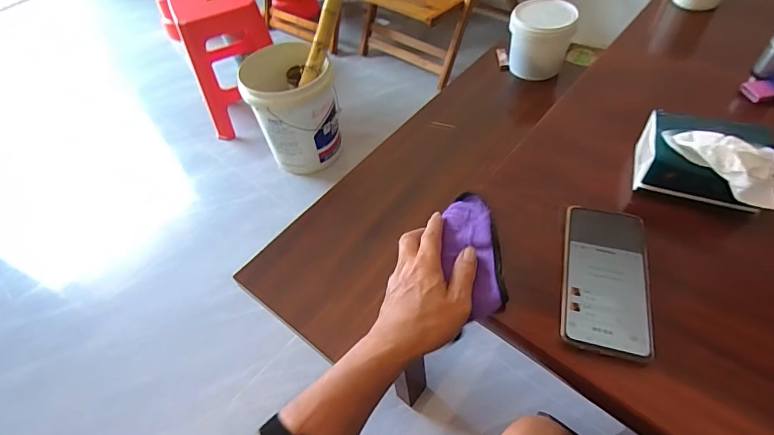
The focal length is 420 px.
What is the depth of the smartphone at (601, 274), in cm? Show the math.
Edges: (610, 211), (604, 354)
Real size across the line of sight ~ 14.4 cm
Size in the image = sqrt((610 - 604)**2 + (354 - 211)**2) = 143 px
Depth = focal length * real size / size in the image = 420 * 14.4 / 143 = 42.3 cm
